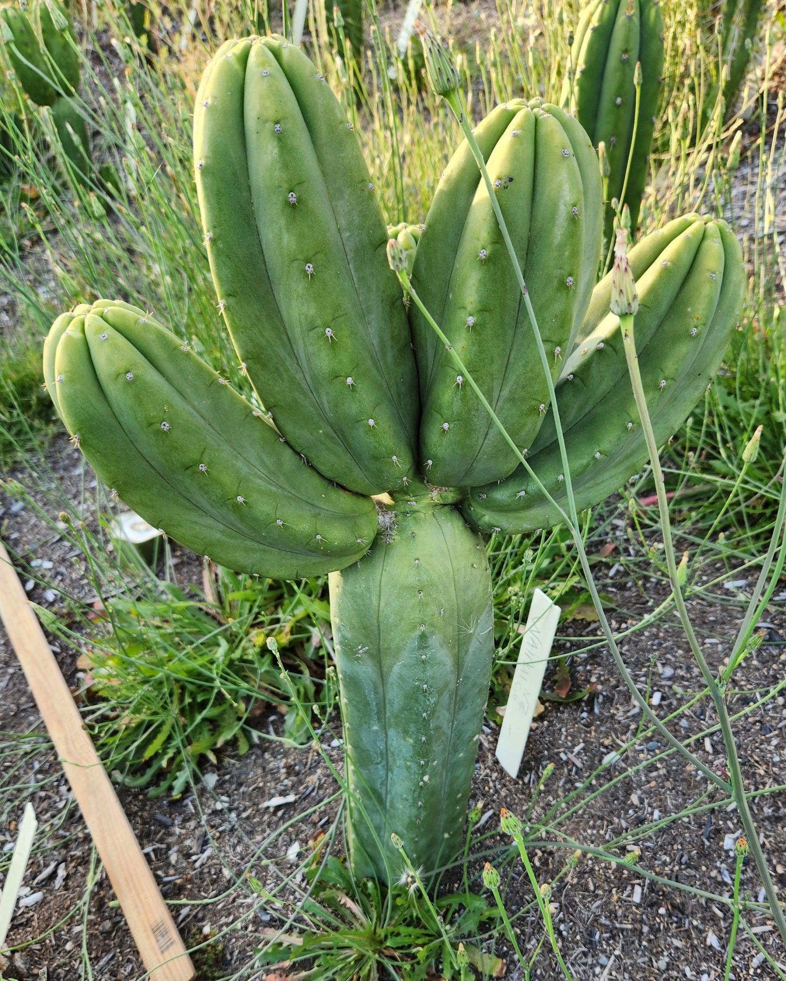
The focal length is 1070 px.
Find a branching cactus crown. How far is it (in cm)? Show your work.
Pixel: (386, 402)
Opposite edges: (309, 61), (374, 873)
Apparent size = √((374 − 309)² + (873 − 61)²) = 815 px
Physical size ≈ 44.2 cm
Depth = focal length × physical size ÷ apparent size = 1070 × 44.2 ÷ 815 = 58.0 cm
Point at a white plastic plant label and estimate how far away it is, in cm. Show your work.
Pixel: (528, 682)
Opposite edges: (508, 772), (545, 596)
Apparent size = √((545 − 508)² + (772 − 596)²) = 180 px
Physical size ≈ 13.0 cm
Depth = focal length × physical size ÷ apparent size = 1070 × 13.0 ÷ 180 = 77.3 cm
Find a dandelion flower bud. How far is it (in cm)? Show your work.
Pixel: (623, 278)
Opposite edges: (620, 227), (624, 315)
Apparent size = √((624 − 620)² + (315 − 227)²) = 88 px
Physical size ≈ 3.4 cm
Depth = focal length × physical size ÷ apparent size = 1070 × 3.4 ÷ 88 = 41.3 cm
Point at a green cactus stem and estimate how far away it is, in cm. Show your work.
Pixel: (304, 265)
Opposite edges: (241, 41), (370, 493)
Apparent size = √((370 − 241)² + (493 − 41)²) = 470 px
Physical size ≈ 24.0 cm
Depth = focal length × physical size ÷ apparent size = 1070 × 24.0 ÷ 470 = 54.6 cm
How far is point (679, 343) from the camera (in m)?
0.602
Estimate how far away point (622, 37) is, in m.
0.957
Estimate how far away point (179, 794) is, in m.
0.899
